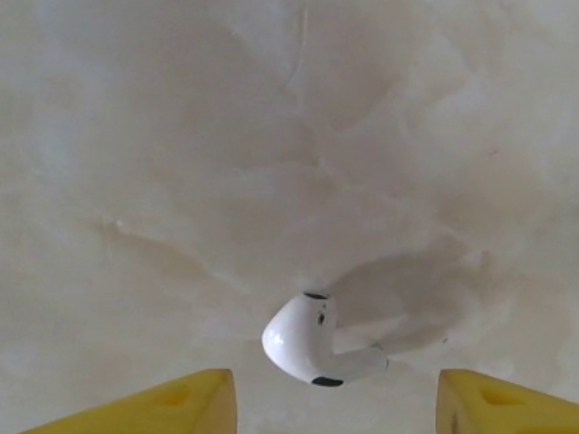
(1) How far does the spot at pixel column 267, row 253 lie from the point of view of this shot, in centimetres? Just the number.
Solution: 10.9
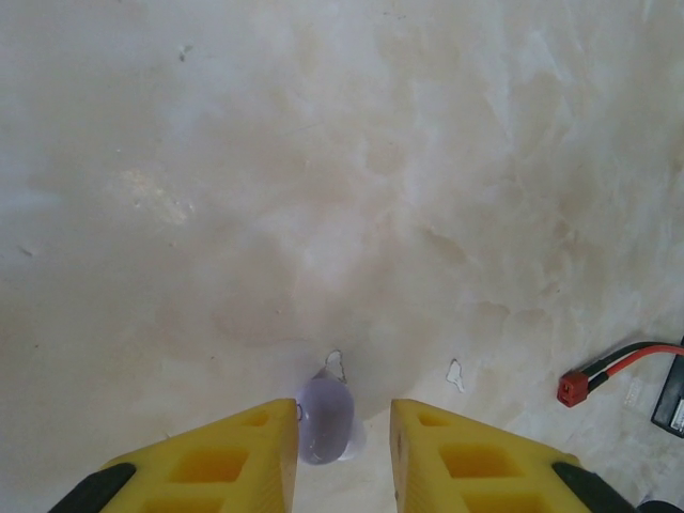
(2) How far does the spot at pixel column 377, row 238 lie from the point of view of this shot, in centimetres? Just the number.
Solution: 10.9
